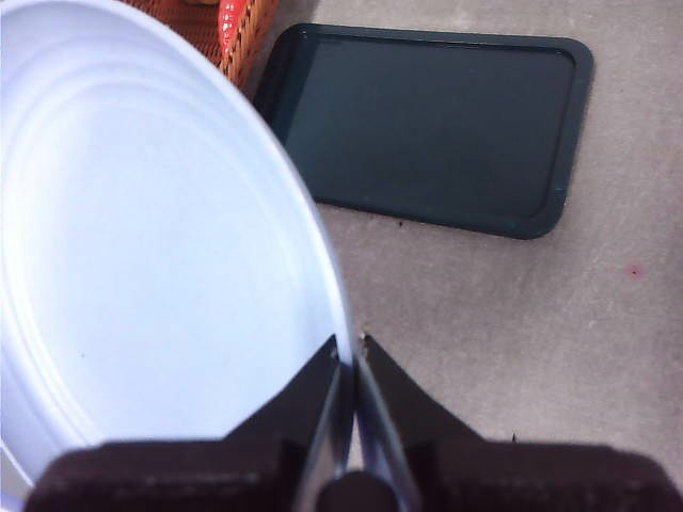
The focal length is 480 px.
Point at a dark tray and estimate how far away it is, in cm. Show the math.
Position in the image: (428, 127)
Edges: (259, 89), (575, 143)
Apparent span = √((575 − 259)² + (143 − 89)²) = 321 px
True span ≈ 26.6 cm
Distance = focal length × true span ÷ apparent span = 480 × 26.6 ÷ 321 = 39.8 cm
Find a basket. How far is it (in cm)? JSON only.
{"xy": [193, 20], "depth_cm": 47.9}
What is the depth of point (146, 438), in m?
0.184
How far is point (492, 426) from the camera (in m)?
0.312
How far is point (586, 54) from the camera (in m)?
0.361
